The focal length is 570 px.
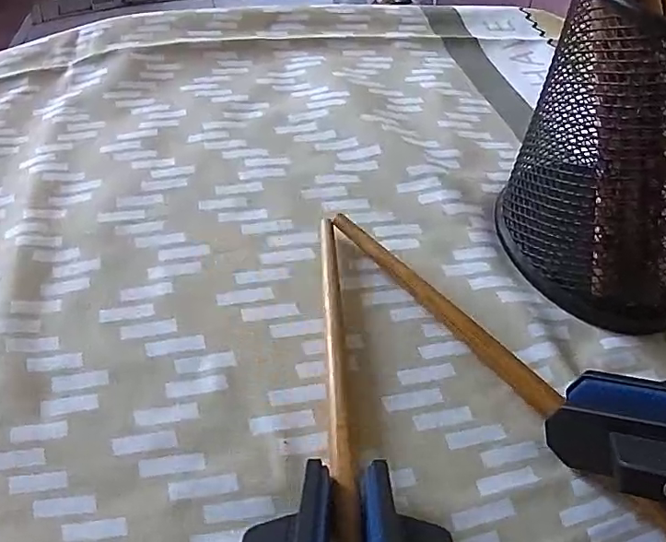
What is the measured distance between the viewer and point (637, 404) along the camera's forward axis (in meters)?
0.118

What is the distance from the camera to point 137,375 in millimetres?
141

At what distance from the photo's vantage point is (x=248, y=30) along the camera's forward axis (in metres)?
0.274

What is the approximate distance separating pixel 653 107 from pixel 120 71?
220 millimetres

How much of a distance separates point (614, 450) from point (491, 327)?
0.057 m

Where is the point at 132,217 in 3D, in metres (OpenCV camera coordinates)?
(-0.066, -0.019, 0.180)

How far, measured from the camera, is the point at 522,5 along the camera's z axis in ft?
3.228

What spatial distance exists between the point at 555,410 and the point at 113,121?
0.651 feet

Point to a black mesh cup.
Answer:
(652, 170)

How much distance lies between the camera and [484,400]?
145 mm

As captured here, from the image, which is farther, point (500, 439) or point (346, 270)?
point (346, 270)

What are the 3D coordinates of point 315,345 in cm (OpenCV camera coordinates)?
(-0.5, 2.0, 15.3)

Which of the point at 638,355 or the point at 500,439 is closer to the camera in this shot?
the point at 500,439

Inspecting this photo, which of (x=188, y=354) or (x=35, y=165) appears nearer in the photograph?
(x=188, y=354)

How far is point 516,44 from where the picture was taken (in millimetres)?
300

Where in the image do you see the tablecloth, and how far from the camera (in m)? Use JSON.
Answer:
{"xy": [61, 253], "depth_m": 0.168}

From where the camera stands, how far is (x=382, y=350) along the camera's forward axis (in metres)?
0.153

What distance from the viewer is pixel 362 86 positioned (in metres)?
0.247

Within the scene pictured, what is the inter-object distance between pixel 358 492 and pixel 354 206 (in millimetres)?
103
